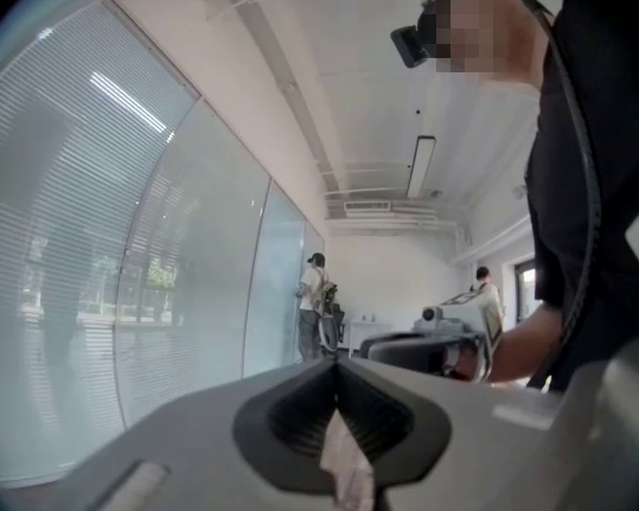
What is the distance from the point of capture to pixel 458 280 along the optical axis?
2929 mm

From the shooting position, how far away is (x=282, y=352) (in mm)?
2082

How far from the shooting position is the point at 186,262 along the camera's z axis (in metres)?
1.005

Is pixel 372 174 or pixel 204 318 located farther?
pixel 372 174

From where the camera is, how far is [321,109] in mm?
2066

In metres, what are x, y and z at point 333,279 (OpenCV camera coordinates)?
(0.282, 0.469, 3.509)

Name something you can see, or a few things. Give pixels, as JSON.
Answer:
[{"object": "blinds", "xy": [48, 267]}]

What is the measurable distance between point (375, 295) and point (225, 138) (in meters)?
3.174

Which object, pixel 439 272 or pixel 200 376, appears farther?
pixel 439 272

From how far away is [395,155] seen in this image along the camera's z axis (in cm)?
260.2

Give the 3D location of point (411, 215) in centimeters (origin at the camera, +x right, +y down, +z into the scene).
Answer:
(179.4, -81.2, 324.8)

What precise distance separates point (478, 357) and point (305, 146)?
316.0cm

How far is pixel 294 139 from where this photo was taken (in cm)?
231.2

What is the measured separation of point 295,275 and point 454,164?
3050 mm

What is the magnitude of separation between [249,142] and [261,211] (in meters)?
0.671

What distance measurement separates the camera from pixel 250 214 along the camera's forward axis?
63.37 inches

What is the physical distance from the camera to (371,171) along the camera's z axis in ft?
9.948
